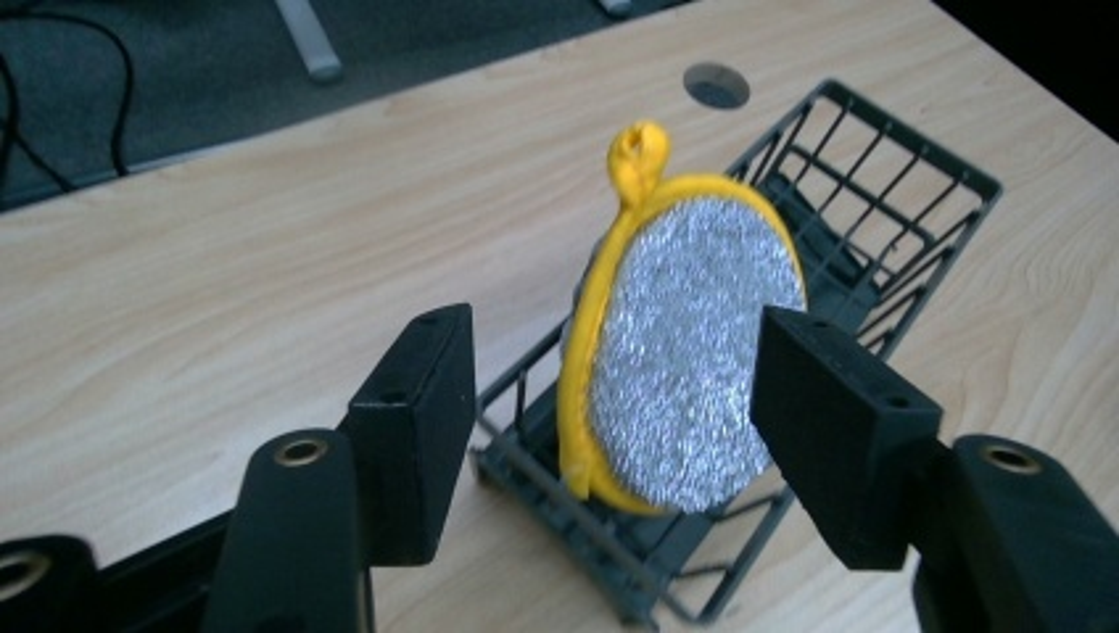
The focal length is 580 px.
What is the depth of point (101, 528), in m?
0.237
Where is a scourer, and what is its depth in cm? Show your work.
Position in the image: (692, 265)
Endpoints: (642, 513), (717, 176)
Size in pixels = sqrt((717 - 642)^2 + (513 - 176)^2) = 345 px
Actual size ≈ 11.6 cm
Distance from the camera = focal length * actual size / size in pixels = 580 * 11.6 / 345 = 19.5 cm
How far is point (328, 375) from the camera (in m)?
0.279
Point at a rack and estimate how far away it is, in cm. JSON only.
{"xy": [882, 204], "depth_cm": 28.8}
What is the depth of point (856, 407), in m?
0.073
